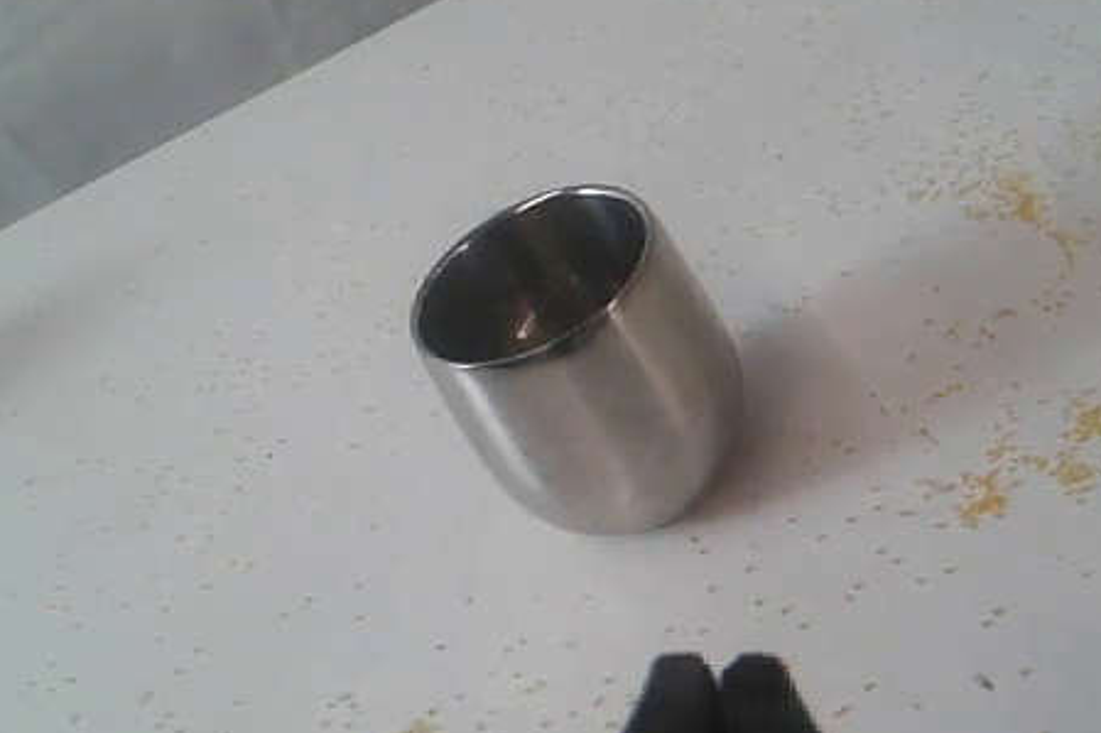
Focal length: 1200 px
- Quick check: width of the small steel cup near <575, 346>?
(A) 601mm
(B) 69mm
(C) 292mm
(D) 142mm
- (B) 69mm
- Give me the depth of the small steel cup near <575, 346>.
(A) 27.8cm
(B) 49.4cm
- (A) 27.8cm
